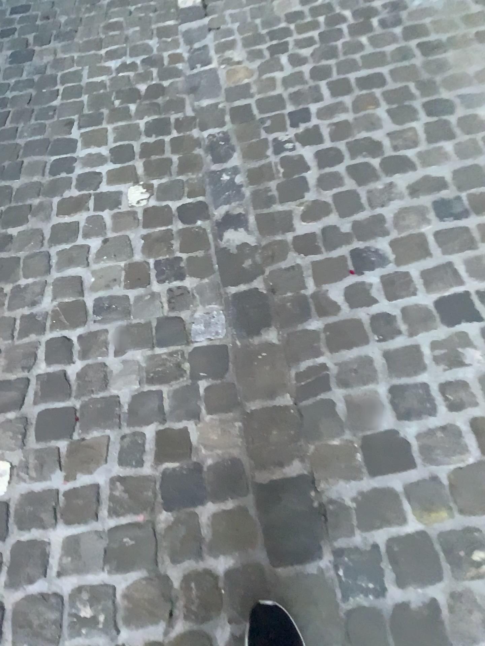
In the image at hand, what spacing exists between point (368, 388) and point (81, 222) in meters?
1.01

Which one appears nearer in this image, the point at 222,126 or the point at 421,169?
the point at 421,169

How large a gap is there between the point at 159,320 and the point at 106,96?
1.08m

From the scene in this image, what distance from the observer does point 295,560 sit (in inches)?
41.8

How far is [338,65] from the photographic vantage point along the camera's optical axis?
187 centimetres

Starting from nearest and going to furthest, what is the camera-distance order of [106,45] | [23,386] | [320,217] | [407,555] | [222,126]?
[407,555]
[23,386]
[320,217]
[222,126]
[106,45]

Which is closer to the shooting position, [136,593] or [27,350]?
[136,593]

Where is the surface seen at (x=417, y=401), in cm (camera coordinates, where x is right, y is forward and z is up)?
(39, 118, -19)

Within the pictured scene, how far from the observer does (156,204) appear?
5.42ft

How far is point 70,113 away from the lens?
1.98 m

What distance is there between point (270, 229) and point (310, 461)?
26.9 inches

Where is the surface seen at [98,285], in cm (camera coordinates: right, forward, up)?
(-40, 150, 9)

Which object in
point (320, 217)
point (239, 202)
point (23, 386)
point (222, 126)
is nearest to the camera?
point (23, 386)

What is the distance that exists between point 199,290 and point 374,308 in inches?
18.4

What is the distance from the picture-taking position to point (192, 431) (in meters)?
1.23

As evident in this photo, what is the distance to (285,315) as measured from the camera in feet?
4.50

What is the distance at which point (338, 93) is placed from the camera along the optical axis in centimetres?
179

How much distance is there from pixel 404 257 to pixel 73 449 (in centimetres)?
95

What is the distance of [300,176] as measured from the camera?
63.5 inches

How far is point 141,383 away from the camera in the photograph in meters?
1.32

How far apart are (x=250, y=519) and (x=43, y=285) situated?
887mm

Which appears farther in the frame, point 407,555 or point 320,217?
point 320,217

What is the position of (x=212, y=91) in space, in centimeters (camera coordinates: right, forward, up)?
(-11, 194, 83)
